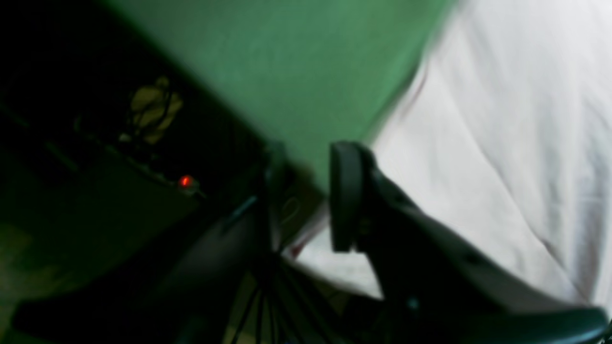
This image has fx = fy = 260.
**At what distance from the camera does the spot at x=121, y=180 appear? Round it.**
approx. 71 cm

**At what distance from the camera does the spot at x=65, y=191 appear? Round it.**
approx. 67 cm

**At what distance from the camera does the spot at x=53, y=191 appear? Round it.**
approx. 66 cm

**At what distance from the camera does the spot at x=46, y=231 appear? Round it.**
approx. 66 cm

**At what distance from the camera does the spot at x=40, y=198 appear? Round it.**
approx. 65 cm

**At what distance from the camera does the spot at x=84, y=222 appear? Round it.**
approx. 69 cm

